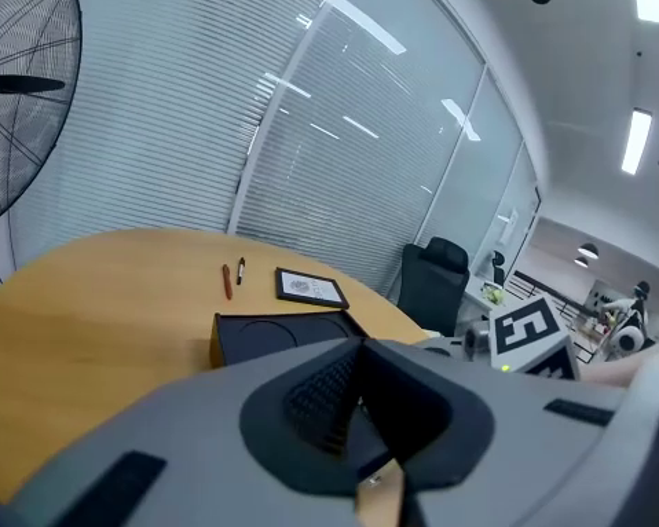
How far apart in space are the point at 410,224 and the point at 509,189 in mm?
1516

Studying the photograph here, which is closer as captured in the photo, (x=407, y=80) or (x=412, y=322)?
(x=412, y=322)

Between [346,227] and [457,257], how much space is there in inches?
29.84

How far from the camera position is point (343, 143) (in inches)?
32.57

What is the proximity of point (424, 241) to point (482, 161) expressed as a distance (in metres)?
0.826

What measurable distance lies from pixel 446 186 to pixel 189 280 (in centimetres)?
144.7

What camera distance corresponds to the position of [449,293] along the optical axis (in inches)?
47.43

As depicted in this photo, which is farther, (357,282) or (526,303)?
(357,282)

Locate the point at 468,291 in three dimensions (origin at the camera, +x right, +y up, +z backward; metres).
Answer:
(0.986, -0.220, -1.297)

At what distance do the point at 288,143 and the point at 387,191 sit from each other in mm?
571

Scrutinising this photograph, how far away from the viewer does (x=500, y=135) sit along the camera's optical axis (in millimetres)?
1193

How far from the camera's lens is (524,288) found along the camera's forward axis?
9.678 ft

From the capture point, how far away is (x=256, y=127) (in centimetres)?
67.3

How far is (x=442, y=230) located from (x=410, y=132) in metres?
0.781

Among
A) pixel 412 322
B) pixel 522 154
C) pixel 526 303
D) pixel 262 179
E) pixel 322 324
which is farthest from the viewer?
pixel 522 154

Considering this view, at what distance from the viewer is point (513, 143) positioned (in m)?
1.324

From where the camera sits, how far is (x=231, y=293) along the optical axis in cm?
46.2

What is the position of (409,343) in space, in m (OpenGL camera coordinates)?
(0.212, -0.223, -0.529)

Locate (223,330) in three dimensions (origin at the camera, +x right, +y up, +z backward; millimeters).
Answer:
(-147, -95, -275)

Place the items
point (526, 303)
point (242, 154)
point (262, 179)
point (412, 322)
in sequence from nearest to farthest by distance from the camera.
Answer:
point (526, 303)
point (412, 322)
point (242, 154)
point (262, 179)

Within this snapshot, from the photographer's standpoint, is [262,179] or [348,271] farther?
[348,271]

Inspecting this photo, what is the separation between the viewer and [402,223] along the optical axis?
3.909 ft

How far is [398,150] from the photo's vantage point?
938 mm
